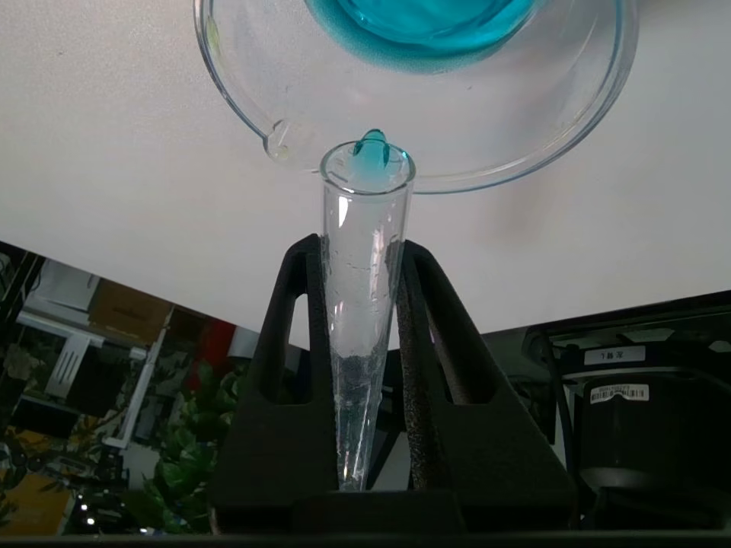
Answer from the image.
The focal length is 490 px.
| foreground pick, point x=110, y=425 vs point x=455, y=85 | point x=455, y=85 |
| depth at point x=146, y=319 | 229 centimetres |
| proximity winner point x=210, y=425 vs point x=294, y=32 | point x=294, y=32 |
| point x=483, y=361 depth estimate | 9 centimetres |
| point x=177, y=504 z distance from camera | 210 centimetres |
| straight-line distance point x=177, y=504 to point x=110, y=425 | 78 centimetres |
